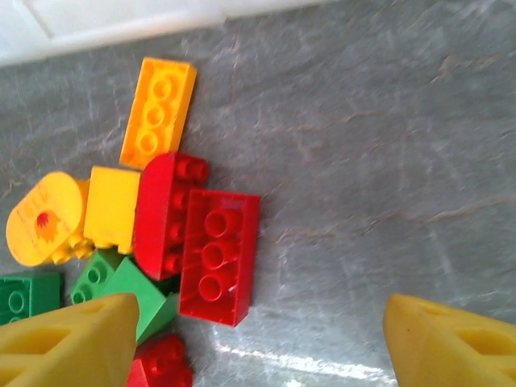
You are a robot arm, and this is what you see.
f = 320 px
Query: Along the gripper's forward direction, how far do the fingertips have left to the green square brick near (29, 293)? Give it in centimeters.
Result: 7.5 cm
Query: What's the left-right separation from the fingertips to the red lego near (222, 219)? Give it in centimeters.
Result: 2.0 cm to the left
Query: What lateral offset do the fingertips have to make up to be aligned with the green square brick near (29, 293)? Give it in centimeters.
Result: 14.2 cm to the left
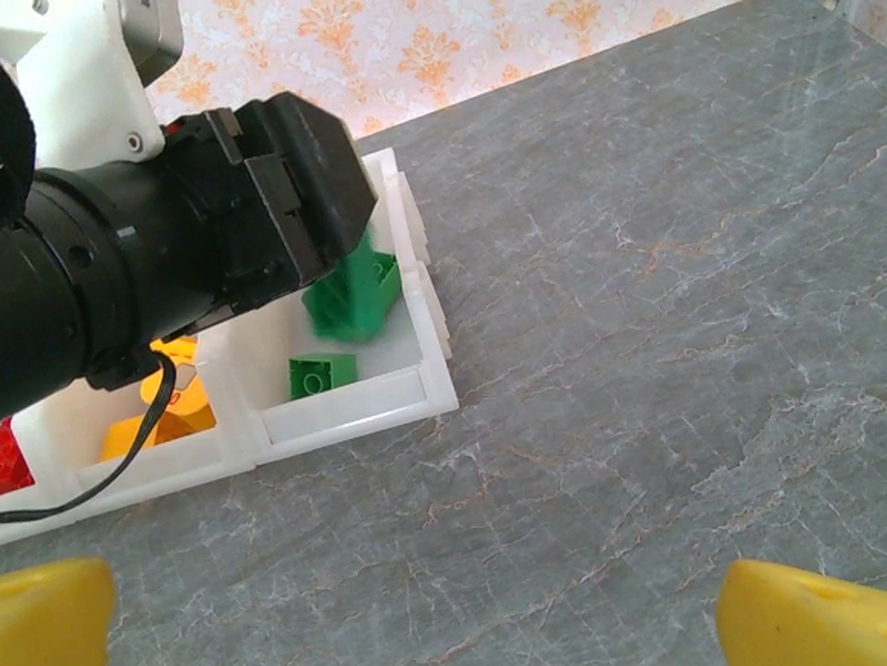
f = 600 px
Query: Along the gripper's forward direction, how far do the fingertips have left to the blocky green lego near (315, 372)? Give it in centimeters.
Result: 26.4 cm
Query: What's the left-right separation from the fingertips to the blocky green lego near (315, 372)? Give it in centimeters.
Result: 6.3 cm to the left
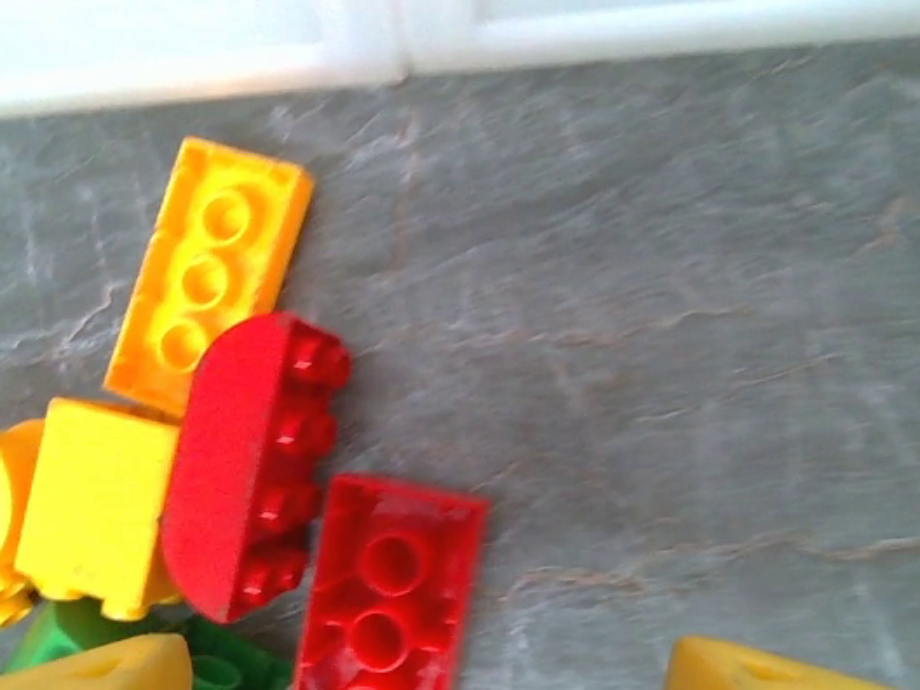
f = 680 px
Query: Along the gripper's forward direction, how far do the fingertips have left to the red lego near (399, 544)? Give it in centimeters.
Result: 4.8 cm
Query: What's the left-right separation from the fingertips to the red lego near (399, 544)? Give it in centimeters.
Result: 0.6 cm to the left
